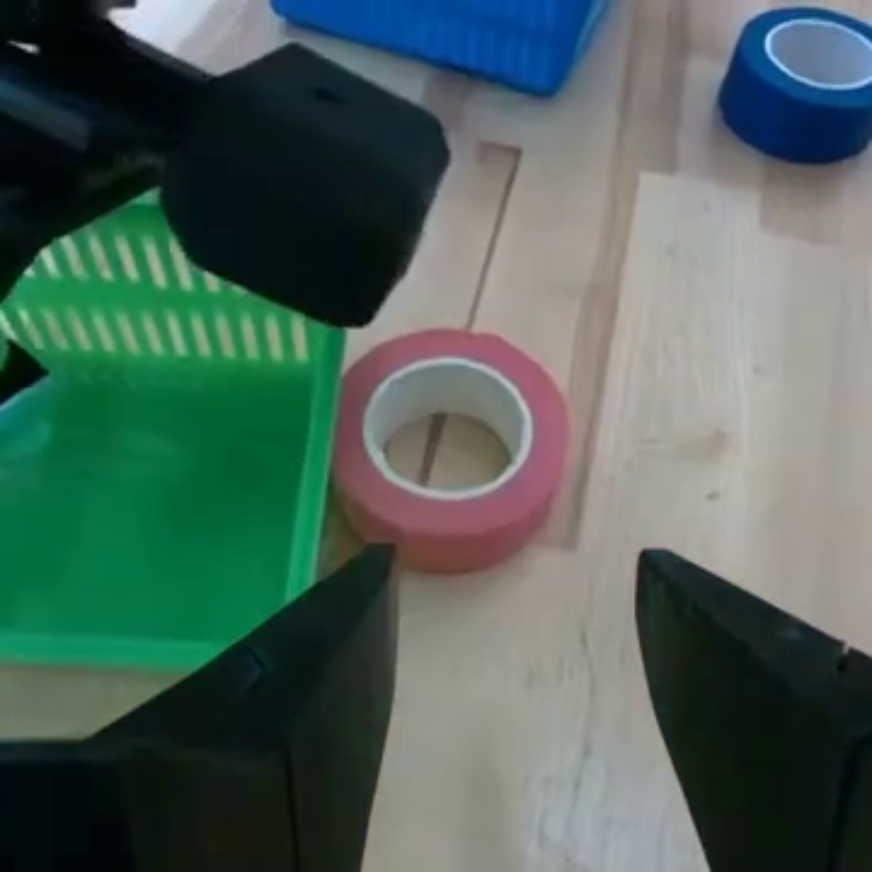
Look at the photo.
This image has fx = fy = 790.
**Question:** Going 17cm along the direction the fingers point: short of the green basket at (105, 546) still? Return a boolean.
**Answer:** False

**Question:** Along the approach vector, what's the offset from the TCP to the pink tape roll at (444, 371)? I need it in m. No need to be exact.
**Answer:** 0.11m

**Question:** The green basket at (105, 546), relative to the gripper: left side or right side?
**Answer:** Left

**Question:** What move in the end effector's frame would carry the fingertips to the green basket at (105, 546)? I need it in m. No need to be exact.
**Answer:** 0.10m left, 0.04m down, 0.09m forward

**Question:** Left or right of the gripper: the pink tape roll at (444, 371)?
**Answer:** Left

